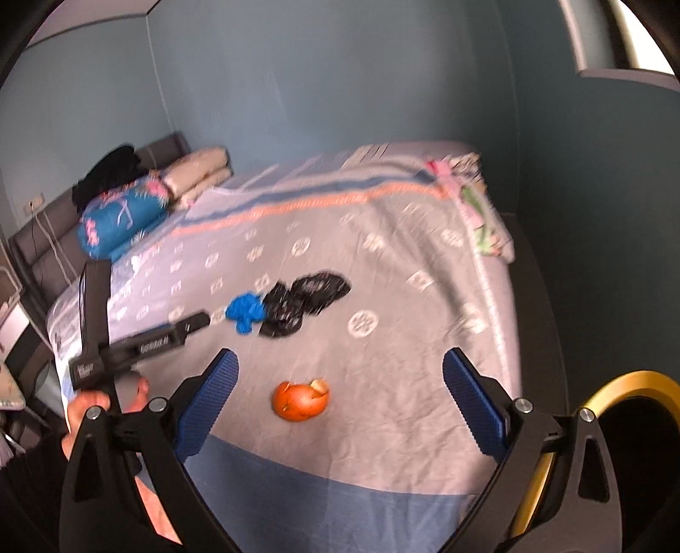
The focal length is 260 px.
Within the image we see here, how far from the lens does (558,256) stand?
742 mm

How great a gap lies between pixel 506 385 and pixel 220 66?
229.8cm

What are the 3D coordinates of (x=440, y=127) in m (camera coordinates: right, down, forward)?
(0.566, -0.848, 1.249)

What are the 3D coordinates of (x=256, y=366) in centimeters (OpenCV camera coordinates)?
(-12.6, 13.3, 35.7)

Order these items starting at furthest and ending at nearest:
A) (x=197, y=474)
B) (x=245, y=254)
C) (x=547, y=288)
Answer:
(x=547, y=288), (x=245, y=254), (x=197, y=474)

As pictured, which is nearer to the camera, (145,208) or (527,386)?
(527,386)

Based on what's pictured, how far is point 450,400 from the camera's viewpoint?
0.240 metres

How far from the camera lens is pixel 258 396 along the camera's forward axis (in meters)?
0.311

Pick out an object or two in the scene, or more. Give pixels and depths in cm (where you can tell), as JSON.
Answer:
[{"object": "bin", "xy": [629, 426]}, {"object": "orange peel", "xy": [302, 402], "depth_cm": 26.2}, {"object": "plastic bags", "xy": [304, 300], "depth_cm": 38.9}, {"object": "glove", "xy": [245, 313], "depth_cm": 42.0}, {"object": "bed cover", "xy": [383, 264], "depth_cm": 45.5}]

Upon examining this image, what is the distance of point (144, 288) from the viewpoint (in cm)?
65.5

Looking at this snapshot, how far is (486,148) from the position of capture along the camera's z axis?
3.982 ft

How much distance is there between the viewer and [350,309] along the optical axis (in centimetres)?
40.3

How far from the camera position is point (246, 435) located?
263 mm

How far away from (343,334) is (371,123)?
1433mm

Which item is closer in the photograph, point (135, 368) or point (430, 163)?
point (135, 368)

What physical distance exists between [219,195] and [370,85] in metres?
1.047

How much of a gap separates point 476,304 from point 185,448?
35.8cm

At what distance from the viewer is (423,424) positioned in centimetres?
23.0
